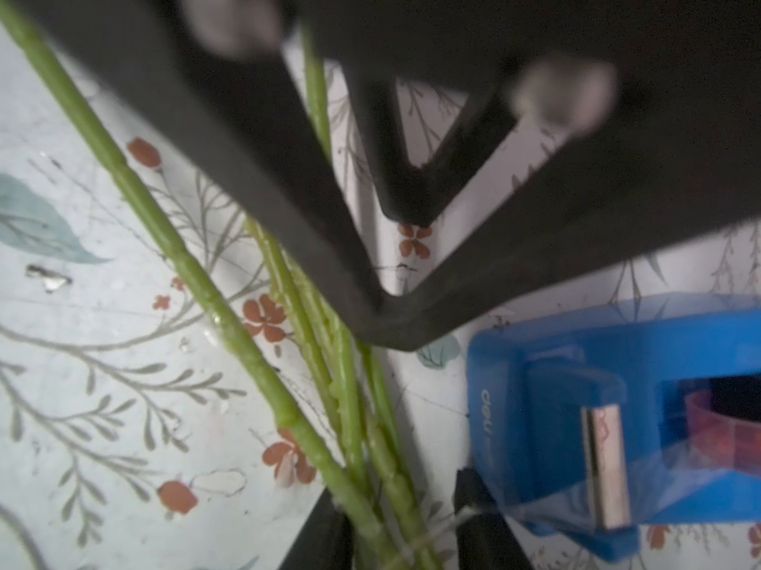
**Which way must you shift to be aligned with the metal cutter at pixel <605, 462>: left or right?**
Right

